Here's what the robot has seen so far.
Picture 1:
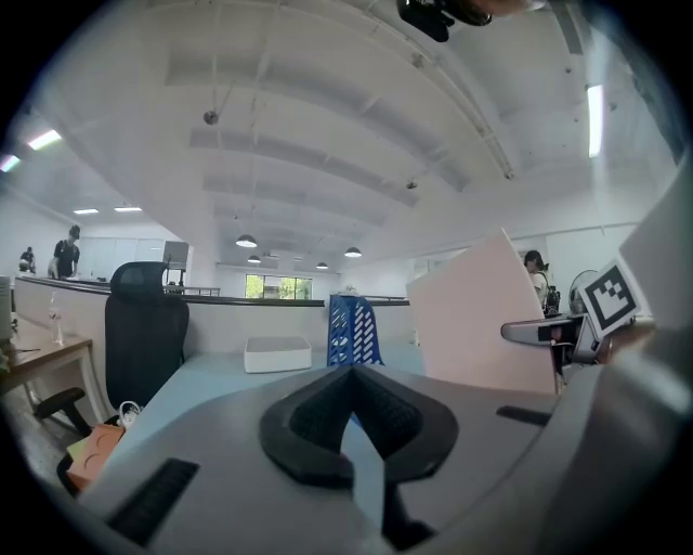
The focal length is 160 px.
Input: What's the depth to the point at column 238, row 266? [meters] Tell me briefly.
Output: 5.39 m or so.
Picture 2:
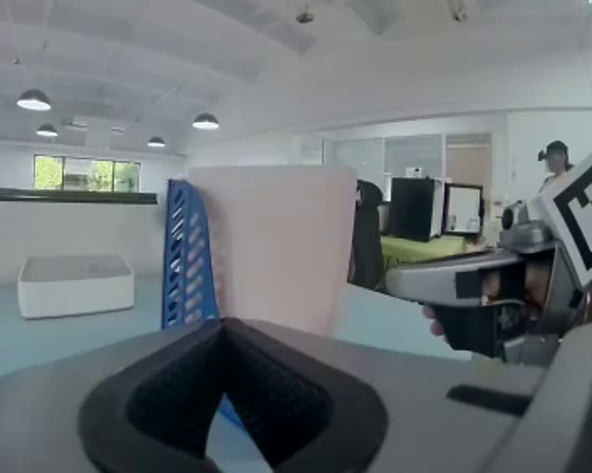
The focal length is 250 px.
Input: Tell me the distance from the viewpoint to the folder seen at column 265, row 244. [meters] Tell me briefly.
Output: Looks like 0.29 m.
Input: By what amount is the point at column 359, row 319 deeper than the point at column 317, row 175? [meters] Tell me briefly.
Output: Depth difference is 0.41 m.
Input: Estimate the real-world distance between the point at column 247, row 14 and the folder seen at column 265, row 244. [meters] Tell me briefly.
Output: Straight line: 4.01 m.
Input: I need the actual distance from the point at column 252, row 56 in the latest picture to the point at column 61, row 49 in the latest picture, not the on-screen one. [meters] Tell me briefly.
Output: About 3.47 m, straight-line.
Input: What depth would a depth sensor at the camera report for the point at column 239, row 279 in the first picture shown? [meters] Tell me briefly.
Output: 5.46 m.
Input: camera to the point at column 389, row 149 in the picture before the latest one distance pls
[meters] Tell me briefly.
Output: Around 2.45 m.
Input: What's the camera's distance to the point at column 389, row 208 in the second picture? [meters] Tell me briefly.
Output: I'd say 2.13 m.
